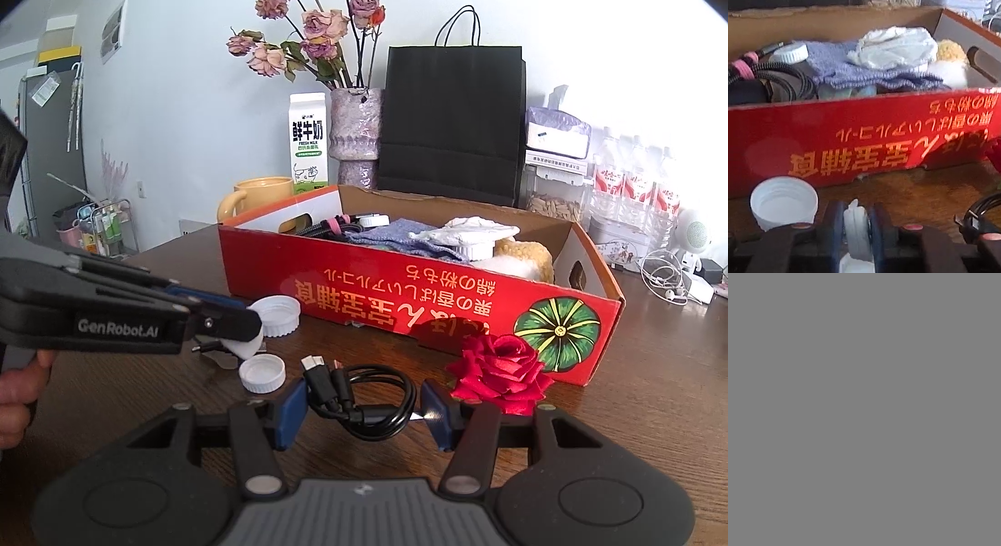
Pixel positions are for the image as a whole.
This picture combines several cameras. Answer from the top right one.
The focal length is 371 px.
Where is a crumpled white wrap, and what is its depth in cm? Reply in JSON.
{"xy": [895, 46], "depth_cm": 32.1}
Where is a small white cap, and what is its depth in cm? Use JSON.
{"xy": [855, 225], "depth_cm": 12.1}
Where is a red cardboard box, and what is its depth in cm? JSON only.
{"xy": [860, 140], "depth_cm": 23.9}
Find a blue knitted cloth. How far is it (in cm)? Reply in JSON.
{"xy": [855, 69], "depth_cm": 28.0}
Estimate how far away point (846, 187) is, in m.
0.26
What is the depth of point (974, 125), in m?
0.27
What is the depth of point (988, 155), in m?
0.26
